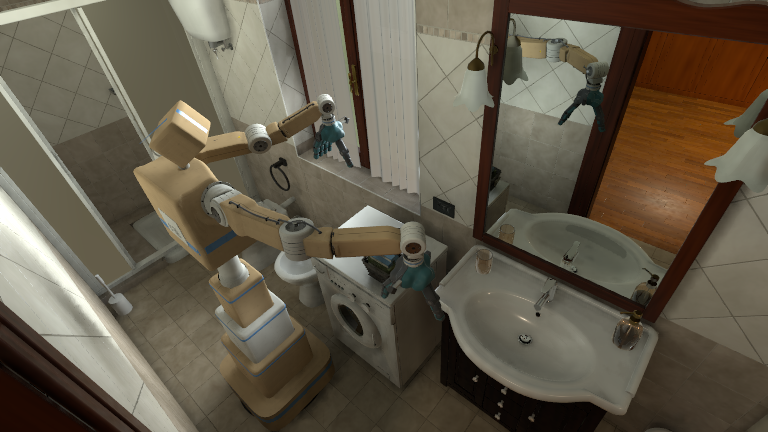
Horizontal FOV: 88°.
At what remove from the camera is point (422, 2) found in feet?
4.90

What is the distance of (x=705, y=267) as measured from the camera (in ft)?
4.36

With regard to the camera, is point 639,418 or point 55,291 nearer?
point 55,291

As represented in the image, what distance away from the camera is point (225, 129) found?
3185 mm

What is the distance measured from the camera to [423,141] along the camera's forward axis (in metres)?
1.89

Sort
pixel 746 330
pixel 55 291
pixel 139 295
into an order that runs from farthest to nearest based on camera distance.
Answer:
pixel 139 295 > pixel 746 330 > pixel 55 291

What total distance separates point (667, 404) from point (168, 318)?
9.753ft

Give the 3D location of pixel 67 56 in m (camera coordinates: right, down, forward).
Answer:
(-2.300, -1.159, 2.896)

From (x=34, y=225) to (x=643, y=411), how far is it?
3517 mm

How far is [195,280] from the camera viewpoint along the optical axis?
307.0cm

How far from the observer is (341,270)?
6.342 ft

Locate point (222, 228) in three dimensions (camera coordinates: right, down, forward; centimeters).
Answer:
(-58.9, 4.6, 145.3)

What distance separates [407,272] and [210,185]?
741 millimetres

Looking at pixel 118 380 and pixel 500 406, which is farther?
pixel 500 406

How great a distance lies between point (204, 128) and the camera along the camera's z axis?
1.36 meters

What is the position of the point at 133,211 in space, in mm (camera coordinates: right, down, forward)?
(-2315, -42, 3682)

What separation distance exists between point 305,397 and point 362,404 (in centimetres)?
32.2

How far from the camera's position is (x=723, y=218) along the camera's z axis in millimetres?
1211

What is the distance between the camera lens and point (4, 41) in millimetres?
2624

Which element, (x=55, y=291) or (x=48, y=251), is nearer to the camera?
(x=55, y=291)

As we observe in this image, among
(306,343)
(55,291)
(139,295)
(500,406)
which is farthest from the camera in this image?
(139,295)

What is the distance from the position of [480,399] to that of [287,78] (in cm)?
216.3

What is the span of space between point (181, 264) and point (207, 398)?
124.9 centimetres
